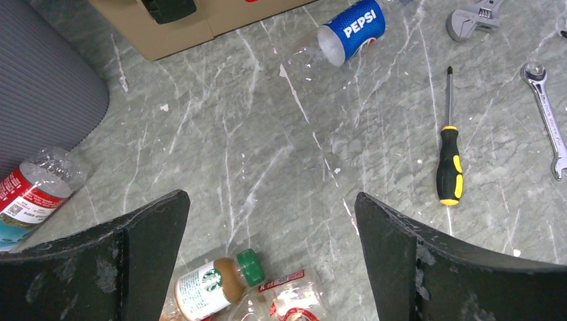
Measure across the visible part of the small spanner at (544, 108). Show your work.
Actual span: about 15.6 cm
Edge pixels: (530, 63), (564, 169)
Span in pixels = sqrt((564 - 530)^2 + (169 - 63)^2) = 111 px
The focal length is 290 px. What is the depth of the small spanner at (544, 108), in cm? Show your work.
Depth = focal length * actual span / span in pixels = 290 * 15.6 / 111 = 40.8 cm
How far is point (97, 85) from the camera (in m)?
0.394
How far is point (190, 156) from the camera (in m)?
0.396
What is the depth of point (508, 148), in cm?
38.7
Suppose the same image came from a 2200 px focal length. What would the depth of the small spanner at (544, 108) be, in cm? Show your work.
Depth = focal length * actual span / span in pixels = 2200 * 15.6 / 111 = 309.2 cm
